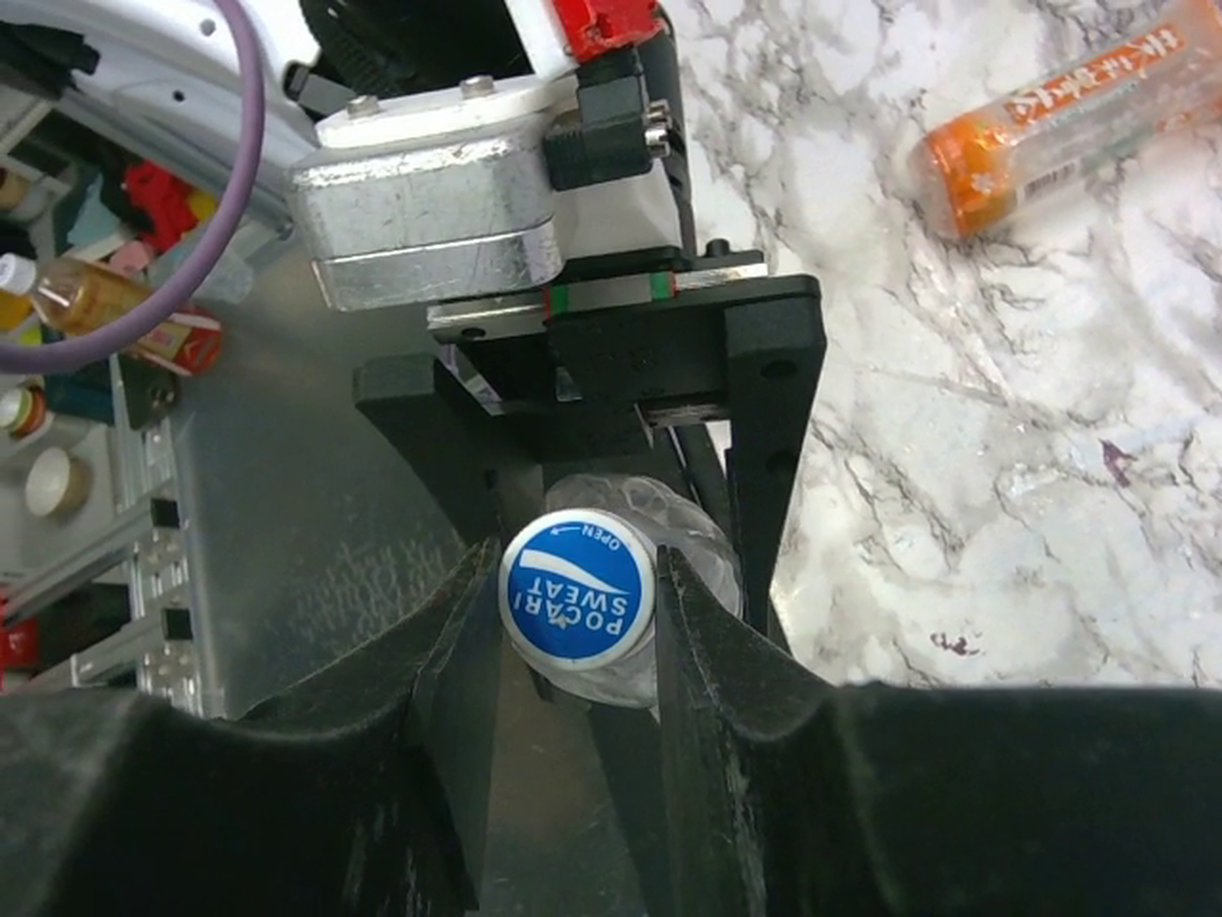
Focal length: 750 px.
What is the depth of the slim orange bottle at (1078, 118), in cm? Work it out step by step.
Actual size ≈ 5.8 cm
Edges: (1056, 73), (1101, 166)
Apparent size = √((1101 - 1056)² + (166 - 73)²) = 103 px
Depth = focal length · actual size / apparent size = 750 · 5.8 / 103 = 42.2 cm
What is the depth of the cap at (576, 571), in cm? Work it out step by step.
Actual size ≈ 2.8 cm
Edges: (576, 509), (576, 669)
Apparent size = 669 - 509 = 160 px
Depth = focal length · actual size / apparent size = 750 · 2.8 / 160 = 13.1 cm
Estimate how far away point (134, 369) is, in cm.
82.0
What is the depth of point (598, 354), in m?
0.182
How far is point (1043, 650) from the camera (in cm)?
40.8
